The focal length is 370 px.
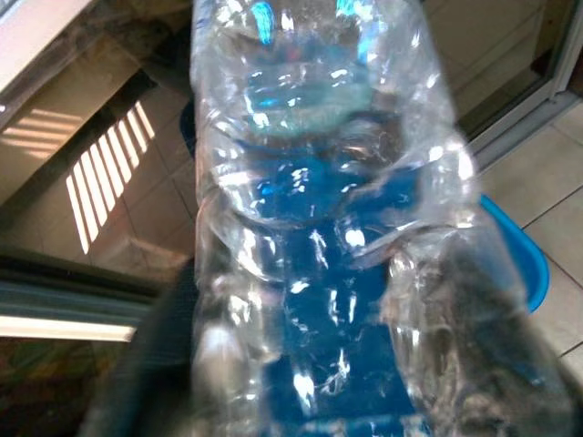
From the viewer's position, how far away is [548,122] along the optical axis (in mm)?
794

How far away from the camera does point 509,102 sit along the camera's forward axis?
0.780m

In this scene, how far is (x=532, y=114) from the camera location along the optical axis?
31.65 inches

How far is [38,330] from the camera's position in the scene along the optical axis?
1.392 ft

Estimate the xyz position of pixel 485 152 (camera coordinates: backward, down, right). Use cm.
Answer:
(-82.1, -15.0, 43.3)

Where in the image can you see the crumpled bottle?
[309, 228]

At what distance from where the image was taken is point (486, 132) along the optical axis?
31.32 inches

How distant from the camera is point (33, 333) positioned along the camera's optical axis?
421 mm

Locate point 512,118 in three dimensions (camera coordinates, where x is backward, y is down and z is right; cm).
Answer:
(-79.6, -22.0, 47.8)

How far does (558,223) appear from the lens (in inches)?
28.46

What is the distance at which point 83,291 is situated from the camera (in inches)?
19.46
